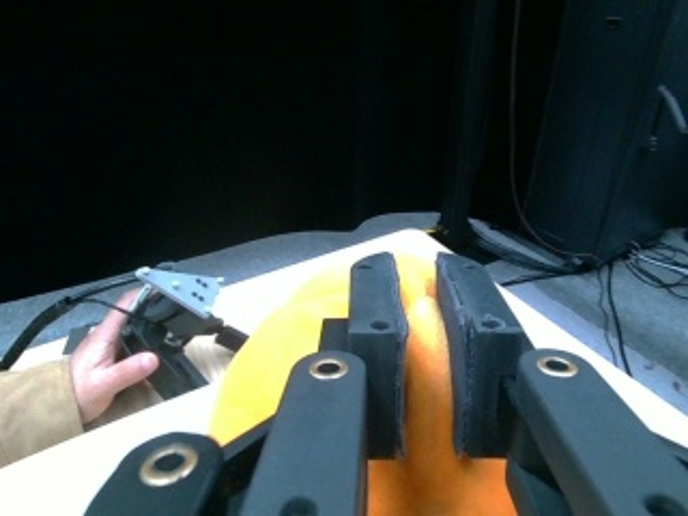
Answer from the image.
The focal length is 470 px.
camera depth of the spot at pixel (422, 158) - 1.720 meters
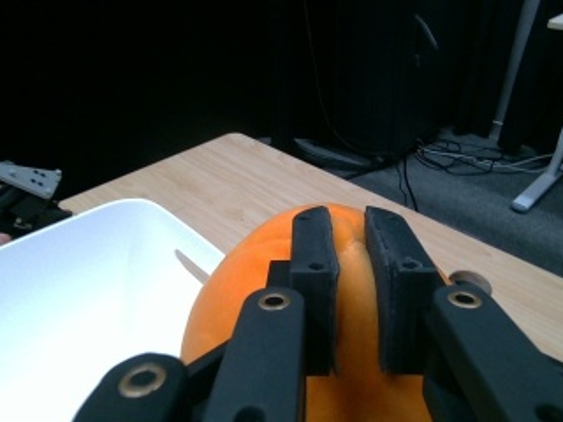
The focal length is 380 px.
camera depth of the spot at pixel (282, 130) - 1.815 meters
